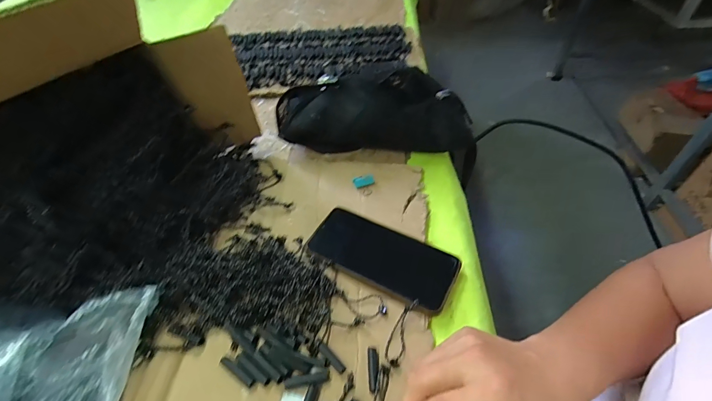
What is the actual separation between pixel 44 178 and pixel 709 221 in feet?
5.597

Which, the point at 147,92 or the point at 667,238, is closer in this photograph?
the point at 147,92

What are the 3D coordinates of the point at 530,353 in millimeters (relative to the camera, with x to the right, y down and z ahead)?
(117, 103, 237)

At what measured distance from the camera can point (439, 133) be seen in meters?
0.487

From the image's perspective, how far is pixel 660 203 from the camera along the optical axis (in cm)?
143.7

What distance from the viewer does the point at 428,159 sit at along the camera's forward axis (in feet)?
1.662

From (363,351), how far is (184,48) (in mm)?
382

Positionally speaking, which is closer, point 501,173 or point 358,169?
point 358,169

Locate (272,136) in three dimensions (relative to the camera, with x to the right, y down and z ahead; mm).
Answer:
(-132, -101, 561)

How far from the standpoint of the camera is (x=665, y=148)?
4.636 feet

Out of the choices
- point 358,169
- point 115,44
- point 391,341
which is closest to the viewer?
point 391,341

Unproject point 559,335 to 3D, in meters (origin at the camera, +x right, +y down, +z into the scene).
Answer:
(0.151, 0.100, 0.263)

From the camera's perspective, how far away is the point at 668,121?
1409 millimetres

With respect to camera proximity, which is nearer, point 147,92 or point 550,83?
point 147,92

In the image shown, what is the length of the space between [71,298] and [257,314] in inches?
6.40

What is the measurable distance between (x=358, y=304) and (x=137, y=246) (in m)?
0.233

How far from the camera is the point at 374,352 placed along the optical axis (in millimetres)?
323

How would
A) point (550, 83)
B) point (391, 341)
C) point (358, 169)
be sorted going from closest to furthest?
point (391, 341) < point (358, 169) < point (550, 83)

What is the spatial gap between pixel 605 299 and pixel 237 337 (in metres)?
0.328

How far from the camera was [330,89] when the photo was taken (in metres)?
0.475

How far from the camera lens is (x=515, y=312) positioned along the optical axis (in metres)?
1.073

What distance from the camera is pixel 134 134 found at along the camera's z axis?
381 millimetres

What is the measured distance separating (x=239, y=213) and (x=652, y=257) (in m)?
0.436
